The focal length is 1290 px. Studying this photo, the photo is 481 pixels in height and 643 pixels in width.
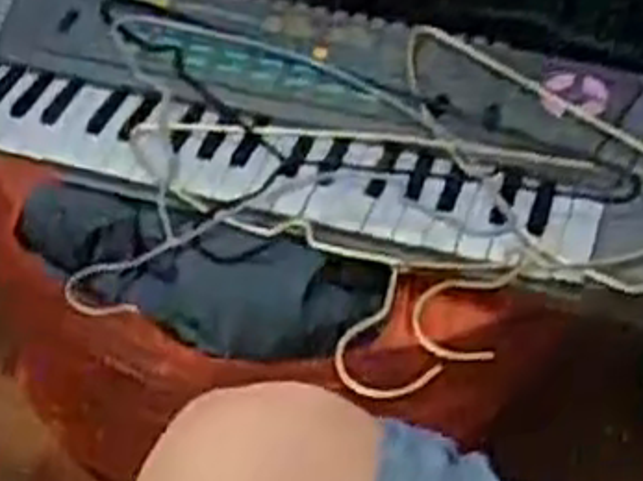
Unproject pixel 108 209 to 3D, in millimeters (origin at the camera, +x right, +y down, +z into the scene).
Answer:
(-136, -20, 826)

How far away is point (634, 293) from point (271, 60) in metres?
0.310

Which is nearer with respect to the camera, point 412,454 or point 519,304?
point 412,454

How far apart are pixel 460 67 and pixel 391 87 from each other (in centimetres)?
4.8

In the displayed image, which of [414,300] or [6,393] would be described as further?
[6,393]

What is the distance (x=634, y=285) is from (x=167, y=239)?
0.279 m

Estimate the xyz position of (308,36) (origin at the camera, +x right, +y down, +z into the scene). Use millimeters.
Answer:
(-9, -143, 915)

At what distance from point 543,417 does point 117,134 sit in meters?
0.342

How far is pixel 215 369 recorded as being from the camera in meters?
0.775

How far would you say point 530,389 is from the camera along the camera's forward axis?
2.479ft

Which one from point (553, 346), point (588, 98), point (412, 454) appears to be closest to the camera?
point (412, 454)

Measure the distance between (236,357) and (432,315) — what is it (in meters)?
0.121

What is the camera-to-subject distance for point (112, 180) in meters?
0.858

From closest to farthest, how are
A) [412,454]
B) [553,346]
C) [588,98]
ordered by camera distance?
[412,454]
[553,346]
[588,98]

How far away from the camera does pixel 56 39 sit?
0.926m

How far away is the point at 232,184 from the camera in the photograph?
83.2 centimetres

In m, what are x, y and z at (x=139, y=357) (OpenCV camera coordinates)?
(-0.109, 0.071, 0.773)

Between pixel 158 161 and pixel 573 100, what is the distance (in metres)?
0.276

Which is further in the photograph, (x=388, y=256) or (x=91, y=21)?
(x=91, y=21)

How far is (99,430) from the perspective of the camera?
81.6cm

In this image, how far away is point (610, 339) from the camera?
0.747 m

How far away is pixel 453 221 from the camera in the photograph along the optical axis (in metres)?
0.790

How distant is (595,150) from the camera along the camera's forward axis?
0.823 meters
